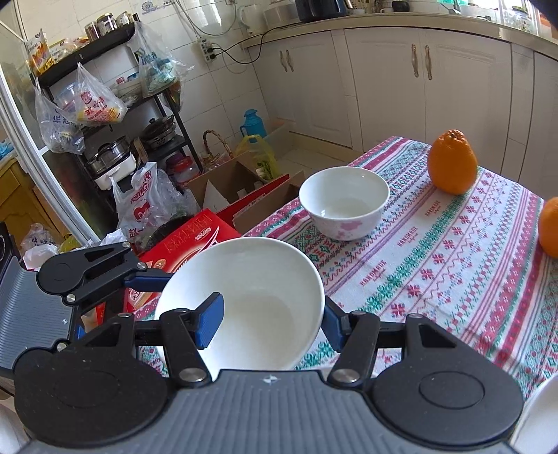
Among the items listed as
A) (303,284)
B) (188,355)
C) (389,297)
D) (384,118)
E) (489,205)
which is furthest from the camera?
(384,118)

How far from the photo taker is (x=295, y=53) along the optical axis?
118.5 cm

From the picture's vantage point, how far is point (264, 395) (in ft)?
0.162

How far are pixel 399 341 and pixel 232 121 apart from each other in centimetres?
182.3

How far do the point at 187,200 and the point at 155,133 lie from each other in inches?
21.30

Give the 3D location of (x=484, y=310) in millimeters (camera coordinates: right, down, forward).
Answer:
(220, 72, 192)

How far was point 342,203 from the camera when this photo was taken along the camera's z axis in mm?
346

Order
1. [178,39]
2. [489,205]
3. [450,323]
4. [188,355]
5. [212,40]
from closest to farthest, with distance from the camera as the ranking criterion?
[188,355]
[450,323]
[489,205]
[178,39]
[212,40]

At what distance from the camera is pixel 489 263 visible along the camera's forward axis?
0.224 metres

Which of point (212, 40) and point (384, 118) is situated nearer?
point (384, 118)

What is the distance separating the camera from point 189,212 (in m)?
1.127

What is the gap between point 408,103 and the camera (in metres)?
0.886

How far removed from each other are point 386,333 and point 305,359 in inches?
6.34

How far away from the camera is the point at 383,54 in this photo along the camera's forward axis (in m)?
0.806

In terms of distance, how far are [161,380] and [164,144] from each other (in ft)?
5.004

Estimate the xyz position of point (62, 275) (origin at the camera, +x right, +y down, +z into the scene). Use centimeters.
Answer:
(-15.6, 2.6, 14.8)

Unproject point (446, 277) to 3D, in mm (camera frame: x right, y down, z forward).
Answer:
(194, 41, 236)

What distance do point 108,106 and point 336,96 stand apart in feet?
3.692

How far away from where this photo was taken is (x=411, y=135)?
98.0 centimetres

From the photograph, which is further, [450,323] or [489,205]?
[489,205]

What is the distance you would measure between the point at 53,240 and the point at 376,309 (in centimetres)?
132.8

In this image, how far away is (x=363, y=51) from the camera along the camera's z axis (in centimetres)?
87.2

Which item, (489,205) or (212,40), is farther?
(212,40)
